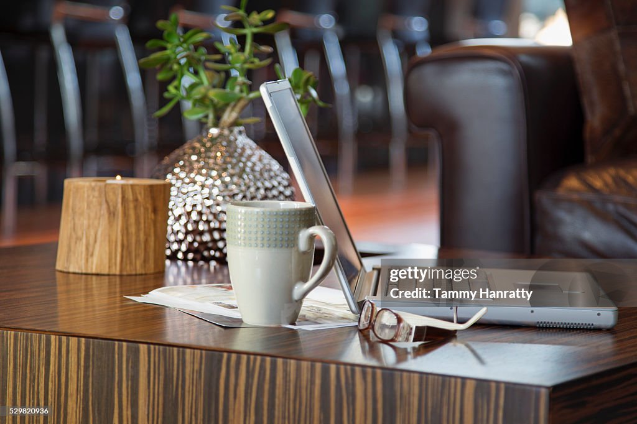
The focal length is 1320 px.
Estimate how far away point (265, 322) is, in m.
1.19
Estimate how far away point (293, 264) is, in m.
1.19
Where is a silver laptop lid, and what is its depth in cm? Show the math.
Location: (312, 179)
Edges: (272, 81), (356, 313)
Apparent size = √((356 − 272)² + (313 − 81)²) = 247 px
Physical size ≈ 24.8 cm
Depth = focal length × physical size / apparent size = 1320 × 24.8 / 247 = 132.5 cm
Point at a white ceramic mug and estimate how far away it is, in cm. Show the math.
Location: (274, 258)
Edges: (271, 324), (277, 201)
Apparent size = √((277 − 271)² + (324 − 201)²) = 123 px
Physical size ≈ 11.1 cm
Depth = focal length × physical size / apparent size = 1320 × 11.1 / 123 = 119.1 cm
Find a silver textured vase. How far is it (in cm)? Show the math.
Location: (215, 188)
Edges: (167, 255), (254, 142)
Apparent size = √((254 − 167)² + (255 − 142)²) = 143 px
Physical size ≈ 17.3 cm
Depth = focal length × physical size / apparent size = 1320 × 17.3 / 143 = 159.7 cm
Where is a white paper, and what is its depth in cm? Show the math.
Location: (226, 305)
Edges: (126, 297), (357, 318)
Apparent size = √((357 − 126)² + (318 − 297)²) = 232 px
Physical size ≈ 22.6 cm
Depth = focal length × physical size / apparent size = 1320 × 22.6 / 232 = 128.6 cm
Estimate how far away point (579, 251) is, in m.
2.14
